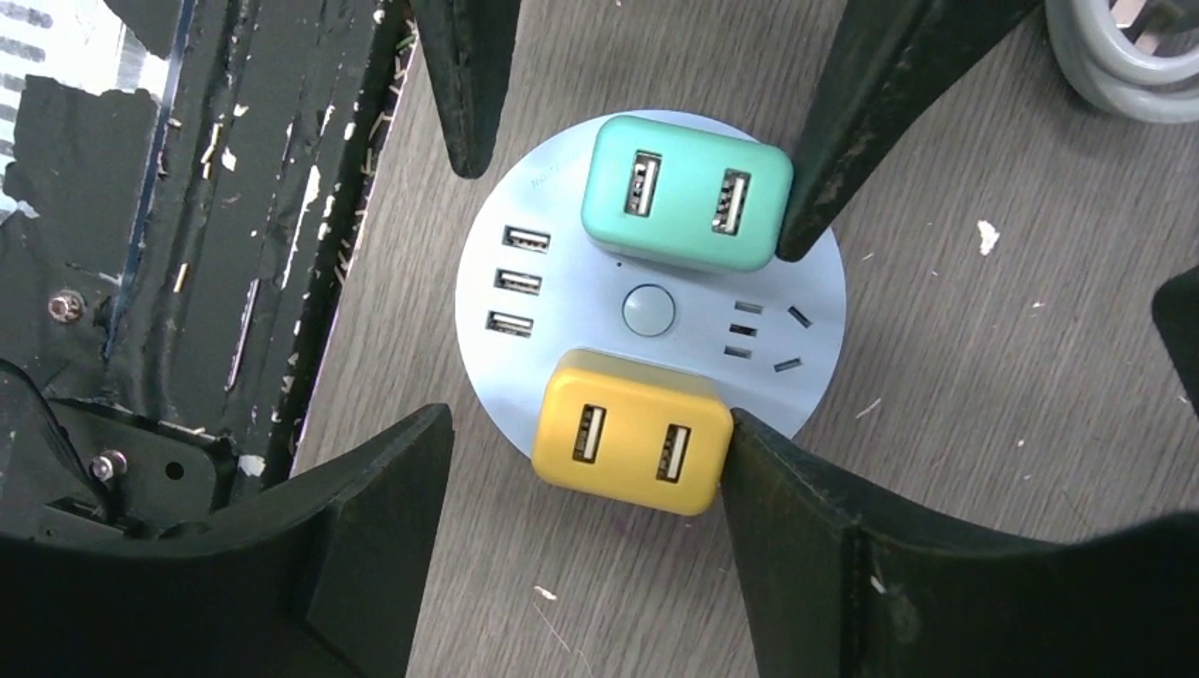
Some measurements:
Set the gripper width for the teal plug near (689, 187): how wide is it?

About 0.026 metres.

Okay, and how long is the teal plug near (689, 187)?

My estimate is 0.039 metres.

So how far is the yellow plug near (635, 427) from the teal plug near (689, 187)?

Just about 0.049 metres.

How far away does the yellow plug near (635, 427) sit from the point where this was shot?

Roughly 0.126 metres.

